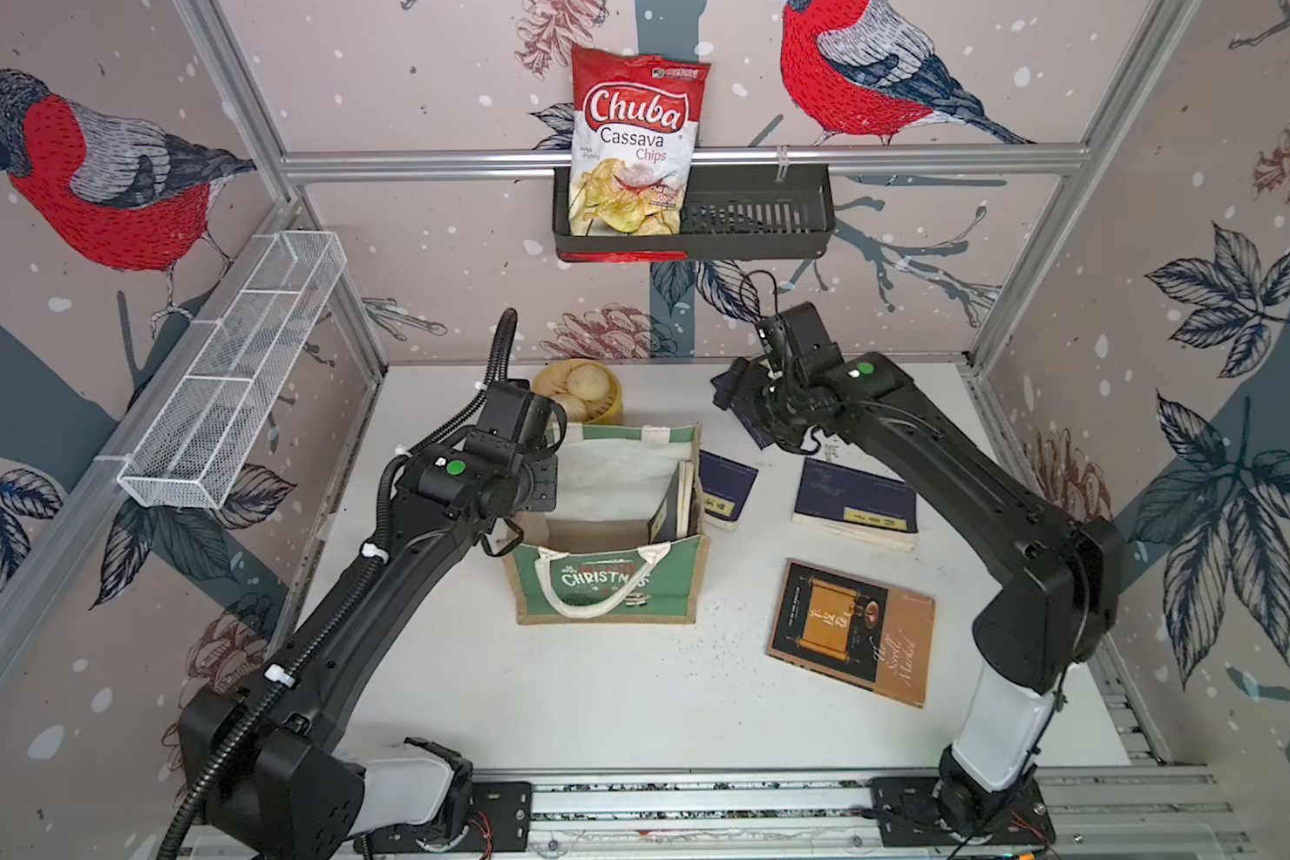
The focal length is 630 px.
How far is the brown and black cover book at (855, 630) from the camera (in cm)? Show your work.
Edges: (841, 681), (869, 578)
True span ≈ 15.3 cm
Apparent span = √((869 − 841)² + (681 − 578)²) = 107 px
Distance = focal length × true span / apparent span = 630 × 15.3 / 107 = 90.1 cm
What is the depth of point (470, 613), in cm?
91.1
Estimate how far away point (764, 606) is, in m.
0.914
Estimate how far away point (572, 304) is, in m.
1.186
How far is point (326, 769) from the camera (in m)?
0.400
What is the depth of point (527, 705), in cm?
86.4
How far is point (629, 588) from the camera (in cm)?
78.2
